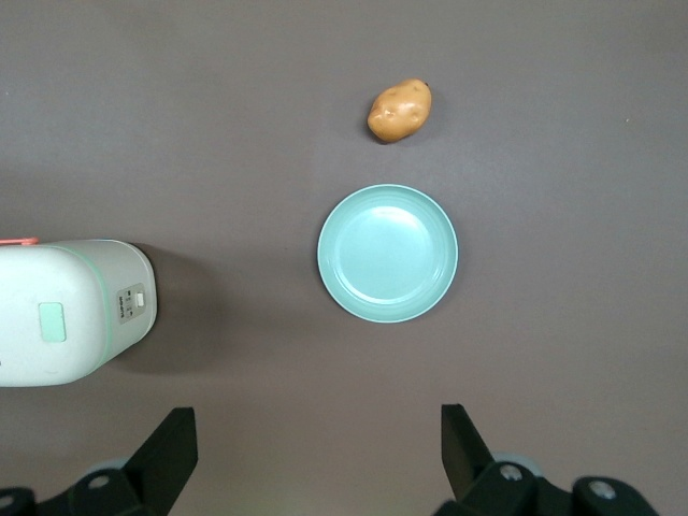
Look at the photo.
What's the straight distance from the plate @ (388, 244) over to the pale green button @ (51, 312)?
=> Around 0.420 m.
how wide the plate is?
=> Around 0.197 m.
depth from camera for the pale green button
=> Around 0.448 m.
